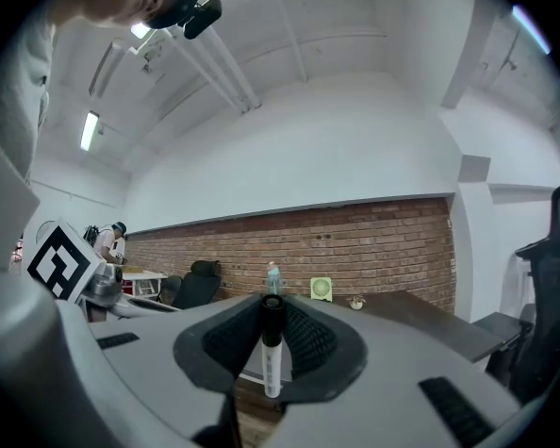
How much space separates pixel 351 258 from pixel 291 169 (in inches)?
33.37

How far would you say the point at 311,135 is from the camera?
1.15 meters

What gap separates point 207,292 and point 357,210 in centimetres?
139.6

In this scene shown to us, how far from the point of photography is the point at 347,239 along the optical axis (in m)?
1.02

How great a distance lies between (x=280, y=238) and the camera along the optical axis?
120.5 cm

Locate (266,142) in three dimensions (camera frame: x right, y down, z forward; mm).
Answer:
(-131, -802, 1301)

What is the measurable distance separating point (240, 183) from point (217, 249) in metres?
0.73

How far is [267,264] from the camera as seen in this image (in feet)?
3.92

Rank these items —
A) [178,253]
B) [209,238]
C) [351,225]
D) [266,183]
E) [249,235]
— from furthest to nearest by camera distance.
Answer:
[178,253] → [209,238] → [249,235] → [266,183] → [351,225]

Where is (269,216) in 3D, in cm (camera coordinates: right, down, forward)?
(-9.8, -6.9, 128.3)

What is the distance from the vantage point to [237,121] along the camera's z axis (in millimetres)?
1557

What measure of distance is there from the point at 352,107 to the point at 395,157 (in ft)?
2.21

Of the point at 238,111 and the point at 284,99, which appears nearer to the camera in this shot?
the point at 284,99

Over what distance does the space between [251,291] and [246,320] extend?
126.1cm

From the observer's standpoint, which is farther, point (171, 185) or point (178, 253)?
point (171, 185)

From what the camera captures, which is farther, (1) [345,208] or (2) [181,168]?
(2) [181,168]

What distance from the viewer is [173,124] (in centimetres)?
186.8

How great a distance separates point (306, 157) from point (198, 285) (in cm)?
148.3

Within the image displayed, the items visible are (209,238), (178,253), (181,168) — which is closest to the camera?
(209,238)

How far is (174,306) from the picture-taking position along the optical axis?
102.9cm

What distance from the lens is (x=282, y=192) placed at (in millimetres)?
1129

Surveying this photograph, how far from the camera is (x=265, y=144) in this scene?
130.0 cm

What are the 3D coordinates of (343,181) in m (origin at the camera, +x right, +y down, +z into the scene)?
(0.466, -0.312, 0.980)
